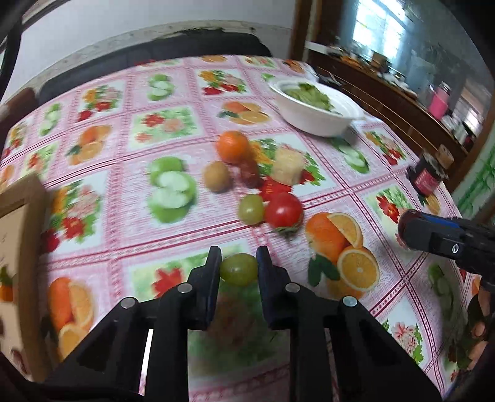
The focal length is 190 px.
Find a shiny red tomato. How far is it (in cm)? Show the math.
Position in the image: (284, 210)
Endpoints: (272, 229), (297, 197)
Size in the image = sqrt((297 - 272)**2 + (229 - 197)**2) = 41 px
Real size ~ 3.1 cm
Depth = focal length * real size / size in the image = 190 * 3.1 / 41 = 14.4 cm
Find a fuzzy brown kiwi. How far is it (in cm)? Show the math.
Position in the image: (216, 176)
Endpoints: (212, 161), (222, 192)
Size in the image = sqrt((222 - 212)**2 + (192 - 161)**2) = 33 px
Real size ~ 2.9 cm
Depth = focal length * real size / size in the image = 190 * 2.9 / 33 = 16.7 cm
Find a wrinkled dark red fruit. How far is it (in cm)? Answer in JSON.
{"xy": [249, 173], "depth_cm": 17.6}
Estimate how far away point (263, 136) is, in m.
0.24
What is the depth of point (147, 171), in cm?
18.8
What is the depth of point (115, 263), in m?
0.13
